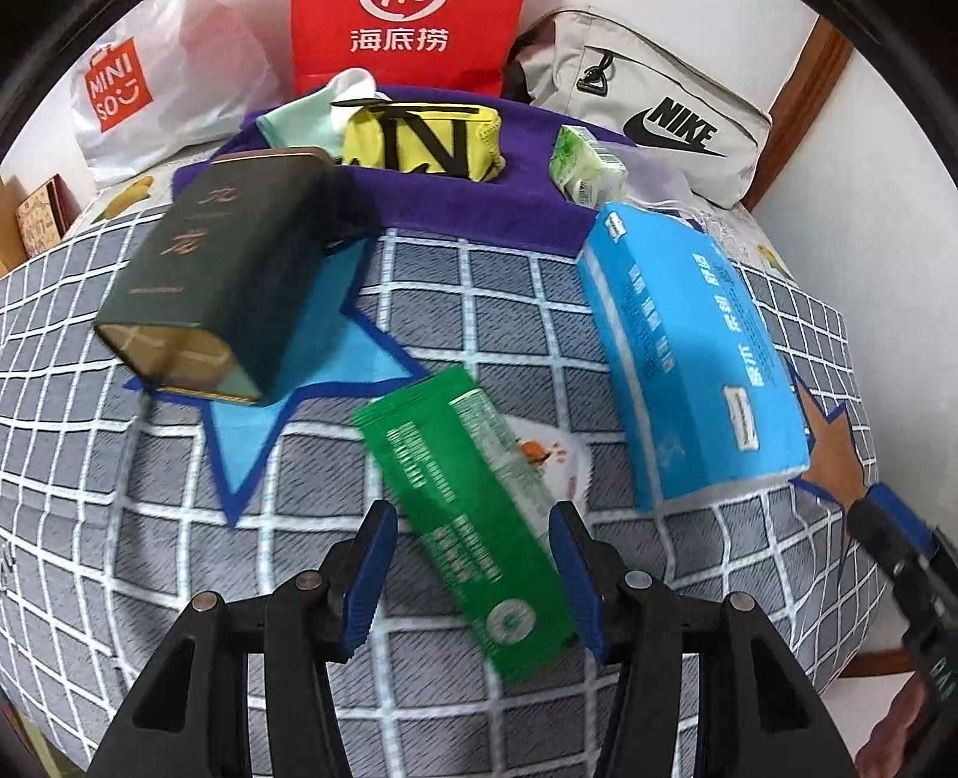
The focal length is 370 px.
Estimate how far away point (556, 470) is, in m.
0.150
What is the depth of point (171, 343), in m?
0.103
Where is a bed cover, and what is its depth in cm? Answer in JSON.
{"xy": [404, 703], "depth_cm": 10.7}
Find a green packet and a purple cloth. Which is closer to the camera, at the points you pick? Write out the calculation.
Green packet: at (477, 503), depth ≈ 13.7 cm
Purple cloth: at (517, 209), depth ≈ 18.5 cm
Comparison: 13.7 < 18.5
Closer to the camera: green packet
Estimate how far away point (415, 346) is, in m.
0.169
